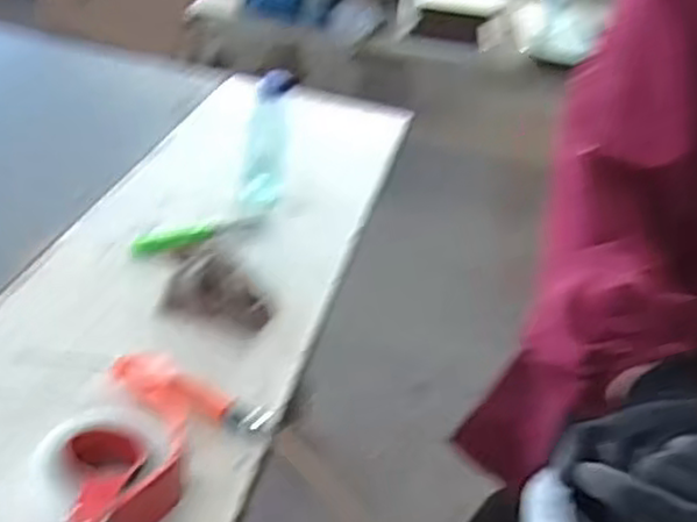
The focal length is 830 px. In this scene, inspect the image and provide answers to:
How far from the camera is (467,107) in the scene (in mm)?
2497

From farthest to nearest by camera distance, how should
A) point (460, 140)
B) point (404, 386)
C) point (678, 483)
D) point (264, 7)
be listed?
1. point (264, 7)
2. point (460, 140)
3. point (404, 386)
4. point (678, 483)

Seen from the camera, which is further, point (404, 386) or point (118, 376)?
point (404, 386)

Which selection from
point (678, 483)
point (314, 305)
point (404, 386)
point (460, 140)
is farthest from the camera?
point (460, 140)

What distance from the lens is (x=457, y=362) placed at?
2260 mm

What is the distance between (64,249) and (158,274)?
0.464ft

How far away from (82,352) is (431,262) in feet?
4.68

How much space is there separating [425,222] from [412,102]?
1.274 ft

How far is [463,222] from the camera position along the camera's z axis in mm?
2417

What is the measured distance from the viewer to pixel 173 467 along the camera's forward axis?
2.474 ft

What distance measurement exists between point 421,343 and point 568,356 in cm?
158.6

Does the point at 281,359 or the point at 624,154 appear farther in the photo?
the point at 281,359

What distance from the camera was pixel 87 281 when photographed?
3.544 feet

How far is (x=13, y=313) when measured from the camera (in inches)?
39.55

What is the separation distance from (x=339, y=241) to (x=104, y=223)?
35.9 centimetres

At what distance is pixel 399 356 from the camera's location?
2205mm

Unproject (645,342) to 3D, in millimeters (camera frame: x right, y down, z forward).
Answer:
(207, 58, 602)

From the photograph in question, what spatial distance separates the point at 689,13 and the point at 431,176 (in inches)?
63.53

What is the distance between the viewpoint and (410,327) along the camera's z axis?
2213 mm

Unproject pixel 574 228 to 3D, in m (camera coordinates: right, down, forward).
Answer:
(0.187, -0.026, 0.716)

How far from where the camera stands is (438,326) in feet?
7.36

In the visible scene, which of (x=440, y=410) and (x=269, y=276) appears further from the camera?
(x=440, y=410)

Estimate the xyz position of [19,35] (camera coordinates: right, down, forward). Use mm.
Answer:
(-868, -595, 2177)
